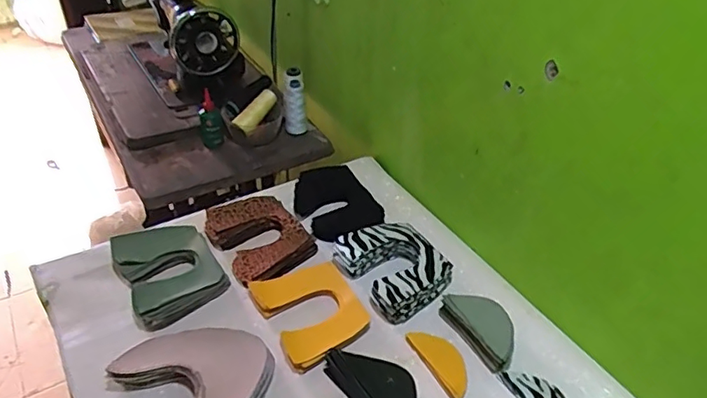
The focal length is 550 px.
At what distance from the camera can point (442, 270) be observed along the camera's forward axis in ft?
2.638

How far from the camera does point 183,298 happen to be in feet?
2.521

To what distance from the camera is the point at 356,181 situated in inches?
38.05

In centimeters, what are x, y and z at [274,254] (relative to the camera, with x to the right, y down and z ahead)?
(-12.1, 8.4, 84.0)

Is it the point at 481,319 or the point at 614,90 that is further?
the point at 481,319

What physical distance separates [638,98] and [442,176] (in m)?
0.393

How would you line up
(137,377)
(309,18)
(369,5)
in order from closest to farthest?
(137,377) → (369,5) → (309,18)

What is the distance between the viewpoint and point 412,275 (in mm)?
791

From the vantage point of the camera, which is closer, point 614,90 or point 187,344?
point 614,90

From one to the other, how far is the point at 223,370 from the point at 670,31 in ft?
1.980

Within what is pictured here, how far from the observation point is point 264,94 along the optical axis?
1.150m

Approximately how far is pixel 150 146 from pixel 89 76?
427 mm

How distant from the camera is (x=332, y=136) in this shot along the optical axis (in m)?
1.228

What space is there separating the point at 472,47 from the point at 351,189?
1.048ft

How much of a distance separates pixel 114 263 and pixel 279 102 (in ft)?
1.724

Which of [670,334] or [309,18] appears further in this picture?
[309,18]

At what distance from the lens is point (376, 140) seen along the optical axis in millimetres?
1092

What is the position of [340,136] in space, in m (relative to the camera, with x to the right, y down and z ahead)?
(-0.028, -0.135, 1.200)

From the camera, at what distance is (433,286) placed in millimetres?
785

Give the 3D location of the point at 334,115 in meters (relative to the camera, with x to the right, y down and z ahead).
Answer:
(-0.041, -0.185, 1.213)

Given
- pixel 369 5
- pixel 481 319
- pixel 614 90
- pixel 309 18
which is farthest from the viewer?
pixel 309 18

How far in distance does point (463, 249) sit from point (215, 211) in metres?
0.412

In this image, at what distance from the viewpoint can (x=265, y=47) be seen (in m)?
1.444
